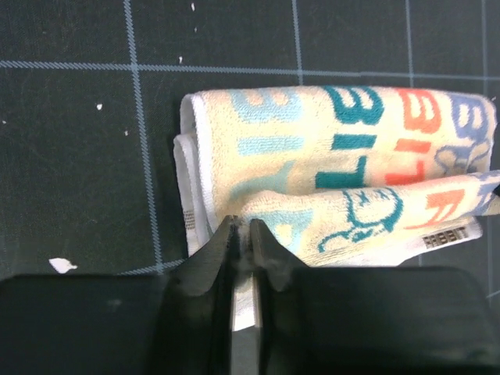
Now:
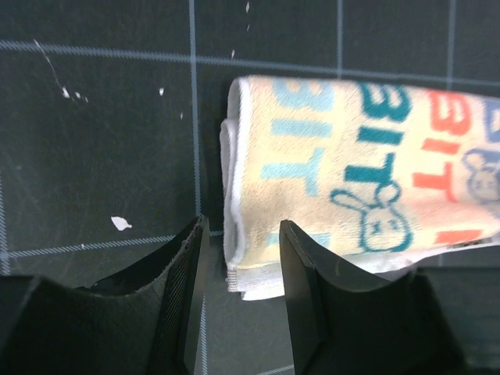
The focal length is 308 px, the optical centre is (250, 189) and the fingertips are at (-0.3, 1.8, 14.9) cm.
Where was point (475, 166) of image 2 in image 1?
[447, 162]
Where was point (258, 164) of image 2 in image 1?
[227, 189]
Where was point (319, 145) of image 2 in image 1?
[292, 158]
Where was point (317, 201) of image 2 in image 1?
[288, 209]
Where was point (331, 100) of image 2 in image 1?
[300, 109]
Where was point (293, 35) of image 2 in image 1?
[246, 36]
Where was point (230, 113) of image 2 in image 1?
[183, 127]
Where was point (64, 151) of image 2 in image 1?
out of view
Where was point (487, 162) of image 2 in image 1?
[458, 158]
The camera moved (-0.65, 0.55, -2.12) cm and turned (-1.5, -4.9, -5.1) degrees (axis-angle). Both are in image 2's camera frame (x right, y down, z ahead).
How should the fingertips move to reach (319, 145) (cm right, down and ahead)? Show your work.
In image 1: (292, 158)
Lens distortion: small
With the camera's turn undone = (292, 158) rotated by (1.5, 4.9, 5.1) degrees = (322, 154)
Disparity in y = 154 - 145 = 9 px, too small to triangulate
Estimated depth: about 18.7 cm
Right of the camera = (x - centre x) * depth / focal length = (319 - 250) * 18.7 / 308 = 4.2 cm
Down from the camera = (y - centre y) * depth / focal length = (145 - 189) * 18.7 / 308 = -2.7 cm
Offset = (right, down, depth) - fingertips = (4.2, -2.7, 18.7) - (-0.3, 1.8, 14.9) = (4.5, -4.5, 3.8) cm
Would the fingertips close on that exact spot? no
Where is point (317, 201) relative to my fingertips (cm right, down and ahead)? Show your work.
In image 1: (288, 209)
Lens distortion: small
With the camera's turn undone = (288, 209) rotated by (1.5, 4.9, 5.1) degrees = (313, 206)
Disparity in y = 206 - 201 = 5 px, too small to triangulate
Estimated depth: about 19.6 cm
Right of the camera = (x - centre x) * depth / focal length = (317 - 250) * 19.6 / 308 = 4.3 cm
Down from the camera = (y - centre y) * depth / focal length = (201 - 189) * 19.6 / 308 = 0.8 cm
Offset = (right, down, depth) - fingertips = (4.3, 0.8, 19.6) - (-0.3, 1.8, 14.9) = (4.6, -1.0, 4.7) cm
Would the fingertips close on that exact spot? no
